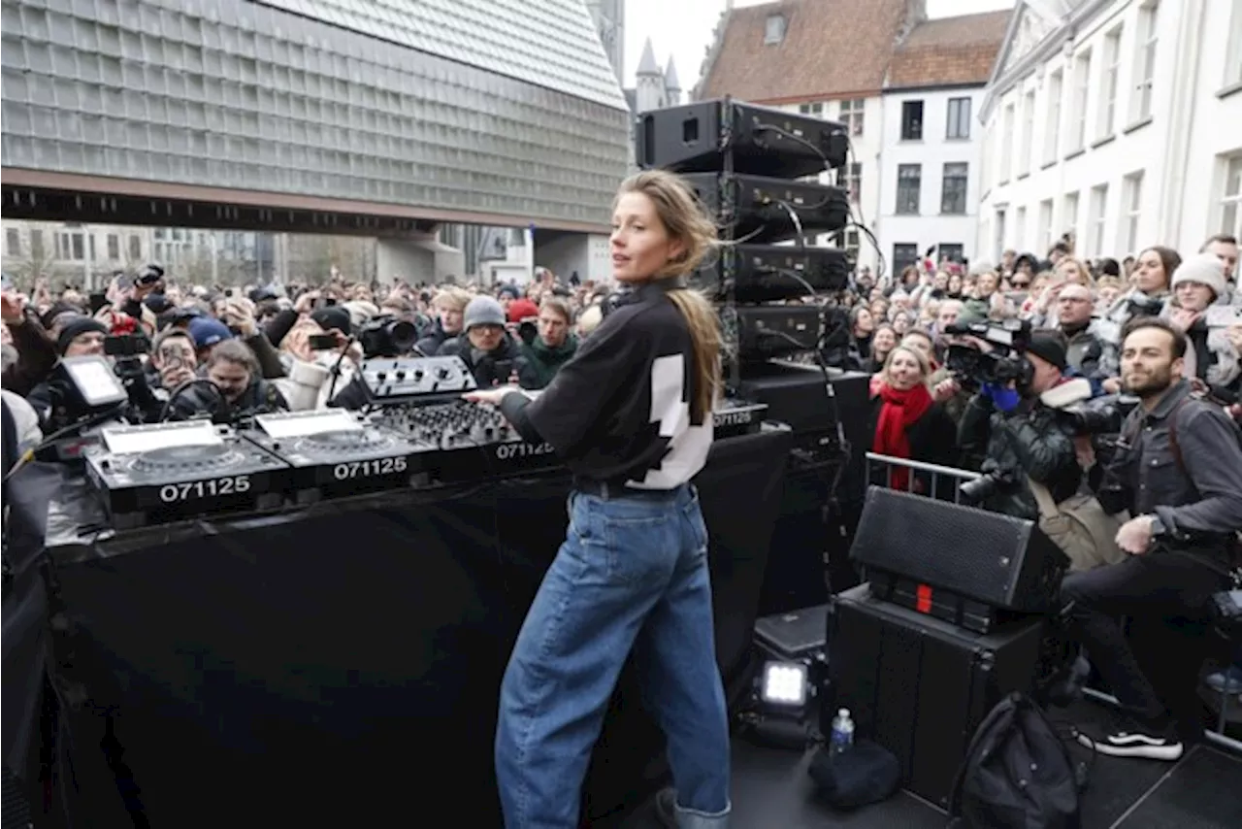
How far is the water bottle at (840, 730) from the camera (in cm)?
305.5
